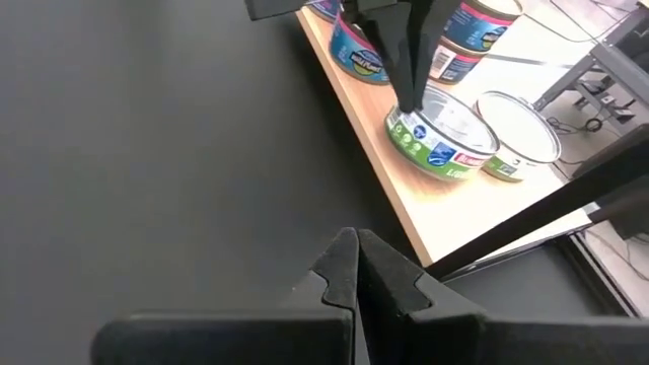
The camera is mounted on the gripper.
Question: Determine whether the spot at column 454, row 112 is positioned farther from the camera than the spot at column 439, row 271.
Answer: yes

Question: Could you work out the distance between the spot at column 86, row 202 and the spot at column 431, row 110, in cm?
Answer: 24.7

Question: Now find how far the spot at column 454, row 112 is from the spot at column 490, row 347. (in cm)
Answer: 25.3

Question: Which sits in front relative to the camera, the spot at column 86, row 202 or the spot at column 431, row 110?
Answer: spot at column 86, row 202

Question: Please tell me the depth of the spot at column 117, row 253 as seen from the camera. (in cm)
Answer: 19.9

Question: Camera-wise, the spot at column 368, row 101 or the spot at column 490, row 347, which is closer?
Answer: spot at column 490, row 347

